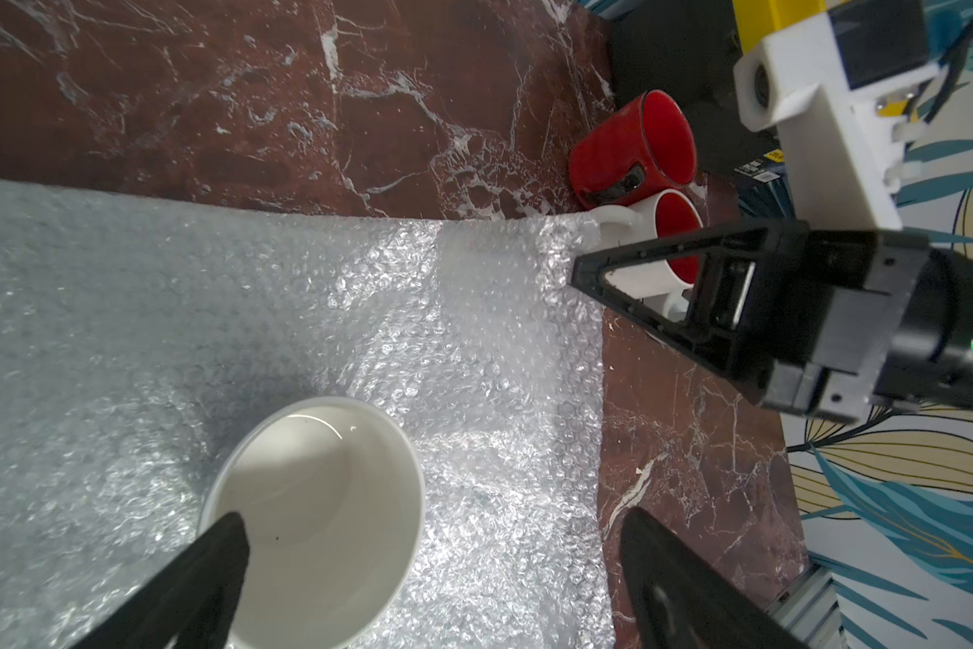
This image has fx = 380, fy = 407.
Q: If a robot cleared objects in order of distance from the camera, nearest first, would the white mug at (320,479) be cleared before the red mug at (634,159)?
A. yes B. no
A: A. yes
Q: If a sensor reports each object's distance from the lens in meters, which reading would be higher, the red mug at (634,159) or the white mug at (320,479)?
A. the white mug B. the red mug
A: B. the red mug
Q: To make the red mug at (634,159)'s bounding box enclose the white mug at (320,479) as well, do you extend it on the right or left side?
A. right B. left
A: B. left
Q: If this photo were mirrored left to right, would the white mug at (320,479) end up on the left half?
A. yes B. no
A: B. no
